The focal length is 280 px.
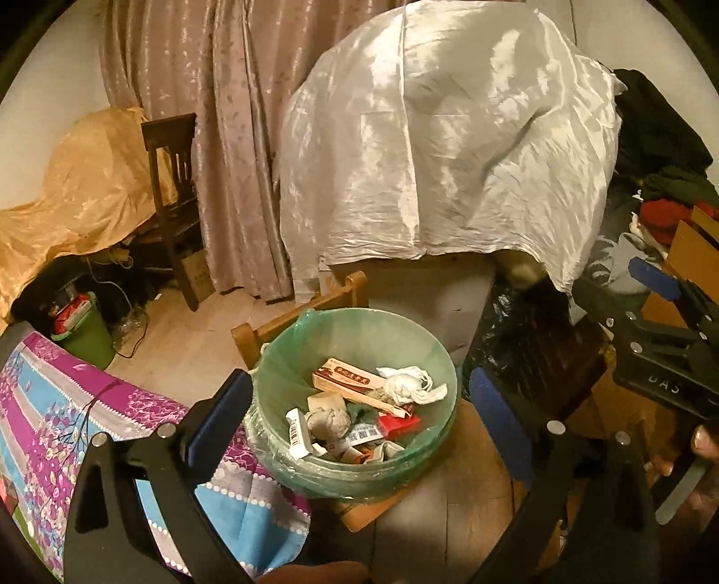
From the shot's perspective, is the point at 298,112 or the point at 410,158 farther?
the point at 298,112

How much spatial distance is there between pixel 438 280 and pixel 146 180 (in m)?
1.46

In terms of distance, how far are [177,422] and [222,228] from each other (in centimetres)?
115.7

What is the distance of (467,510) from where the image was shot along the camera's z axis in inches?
22.37

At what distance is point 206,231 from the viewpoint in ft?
3.87

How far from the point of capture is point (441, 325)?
852 mm

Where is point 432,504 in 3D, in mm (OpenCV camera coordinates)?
(200, 578, 599)

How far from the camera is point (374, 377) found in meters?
0.43

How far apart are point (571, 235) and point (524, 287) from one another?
0.863 feet

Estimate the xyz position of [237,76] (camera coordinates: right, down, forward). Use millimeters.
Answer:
(-533, -953, 801)

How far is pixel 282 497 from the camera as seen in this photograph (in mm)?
272

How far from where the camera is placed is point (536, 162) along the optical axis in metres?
0.48

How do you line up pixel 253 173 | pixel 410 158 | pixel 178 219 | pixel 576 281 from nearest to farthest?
1. pixel 576 281
2. pixel 410 158
3. pixel 253 173
4. pixel 178 219

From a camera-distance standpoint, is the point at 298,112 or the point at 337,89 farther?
the point at 298,112

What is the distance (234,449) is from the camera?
0.27 m

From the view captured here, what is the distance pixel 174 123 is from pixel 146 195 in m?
0.42

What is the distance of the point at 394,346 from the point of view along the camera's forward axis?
43.3 cm
